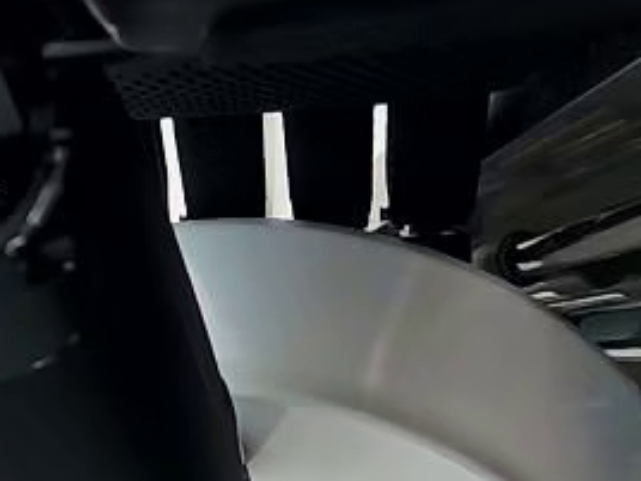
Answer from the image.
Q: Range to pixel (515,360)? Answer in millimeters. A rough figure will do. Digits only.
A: 102
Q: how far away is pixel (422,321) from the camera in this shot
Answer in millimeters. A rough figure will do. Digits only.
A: 99
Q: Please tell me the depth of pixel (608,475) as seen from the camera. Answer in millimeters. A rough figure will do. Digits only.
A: 110
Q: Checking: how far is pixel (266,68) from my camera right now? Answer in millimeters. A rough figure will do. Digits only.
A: 73
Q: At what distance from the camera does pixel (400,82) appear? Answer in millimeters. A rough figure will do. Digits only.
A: 80
